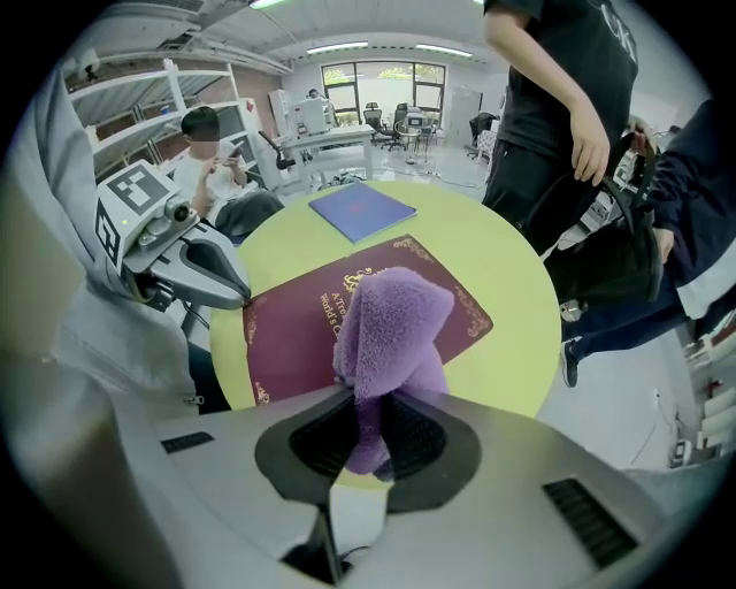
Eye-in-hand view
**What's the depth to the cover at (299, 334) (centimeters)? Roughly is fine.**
About 15 cm.

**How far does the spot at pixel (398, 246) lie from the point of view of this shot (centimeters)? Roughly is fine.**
About 21 cm.

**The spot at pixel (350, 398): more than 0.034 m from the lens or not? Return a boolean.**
True

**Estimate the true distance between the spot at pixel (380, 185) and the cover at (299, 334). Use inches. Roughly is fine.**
About 17 in.

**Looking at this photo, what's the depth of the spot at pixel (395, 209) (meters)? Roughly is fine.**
About 0.33 m.

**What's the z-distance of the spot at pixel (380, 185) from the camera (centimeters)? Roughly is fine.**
About 41 cm.

